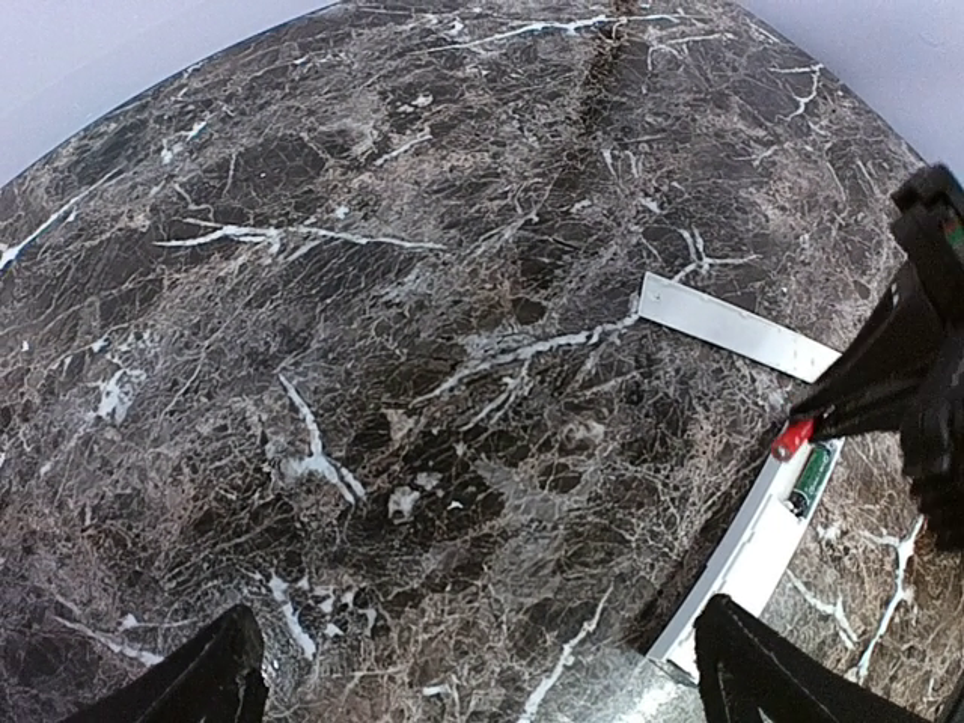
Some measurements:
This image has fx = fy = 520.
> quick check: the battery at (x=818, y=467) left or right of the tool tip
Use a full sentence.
The lateral correction needed for the battery at (x=818, y=467) is to the right.
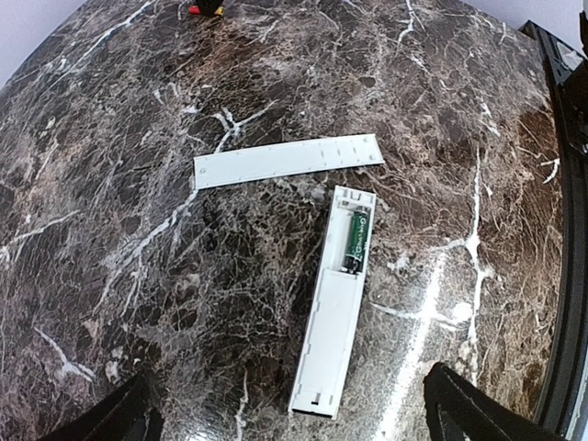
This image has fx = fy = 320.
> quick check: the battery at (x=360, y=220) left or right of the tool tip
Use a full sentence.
The lateral correction needed for the battery at (x=360, y=220) is to the right.
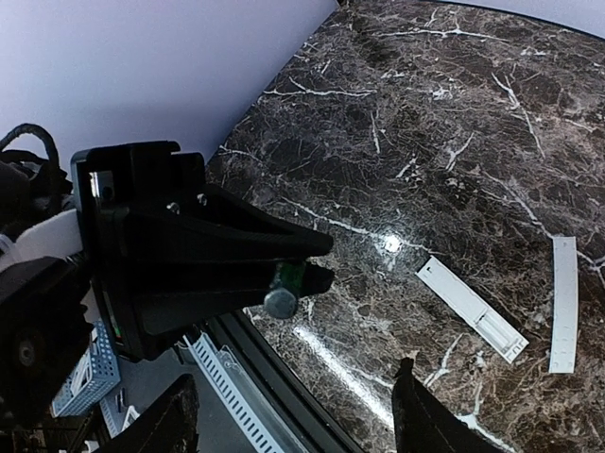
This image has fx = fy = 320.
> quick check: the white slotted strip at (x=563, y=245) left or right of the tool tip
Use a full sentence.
The lateral correction needed for the white slotted strip at (x=563, y=245) is to the right.
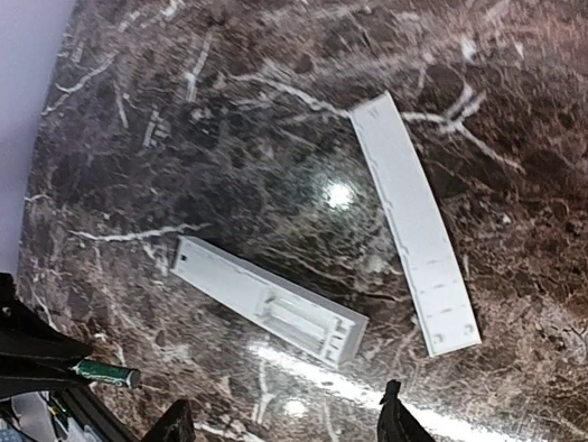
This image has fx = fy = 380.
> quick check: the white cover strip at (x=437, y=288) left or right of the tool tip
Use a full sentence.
The lateral correction needed for the white cover strip at (x=437, y=288) is to the right.
